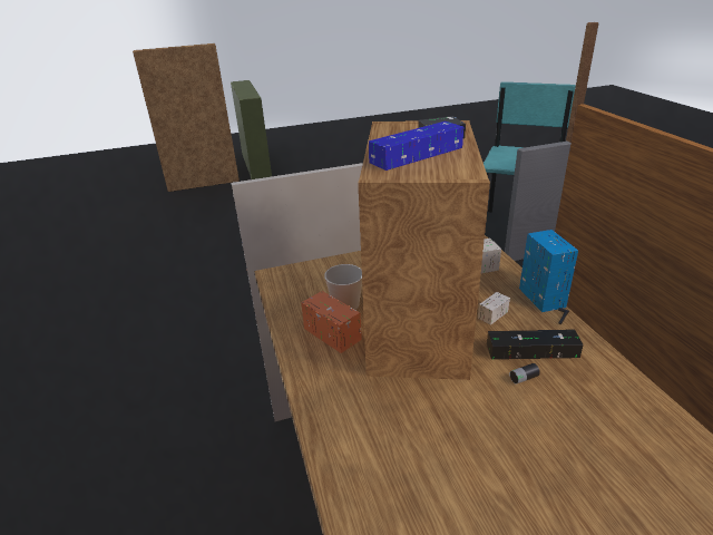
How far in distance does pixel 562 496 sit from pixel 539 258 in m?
0.52

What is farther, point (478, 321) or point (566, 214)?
point (566, 214)

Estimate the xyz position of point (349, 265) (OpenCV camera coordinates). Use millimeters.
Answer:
(-17, -4, 1196)

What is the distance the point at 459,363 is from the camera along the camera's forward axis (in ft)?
3.15

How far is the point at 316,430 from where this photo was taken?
0.89m

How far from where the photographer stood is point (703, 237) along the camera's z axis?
1119 millimetres

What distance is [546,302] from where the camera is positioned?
1.14 metres

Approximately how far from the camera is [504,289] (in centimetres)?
123.2

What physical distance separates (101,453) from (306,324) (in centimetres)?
128.1

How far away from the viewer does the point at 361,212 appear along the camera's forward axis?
32.01 inches

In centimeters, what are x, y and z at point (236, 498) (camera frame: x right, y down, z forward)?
(-40.3, 77.8, 171.7)

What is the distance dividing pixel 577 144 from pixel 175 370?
6.029 feet

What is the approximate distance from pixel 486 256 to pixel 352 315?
420 mm

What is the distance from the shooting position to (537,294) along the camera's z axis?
45.39 inches

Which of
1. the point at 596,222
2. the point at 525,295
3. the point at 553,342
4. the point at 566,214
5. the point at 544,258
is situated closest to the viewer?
the point at 553,342

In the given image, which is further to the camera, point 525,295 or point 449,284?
point 525,295

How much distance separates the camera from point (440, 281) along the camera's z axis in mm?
868
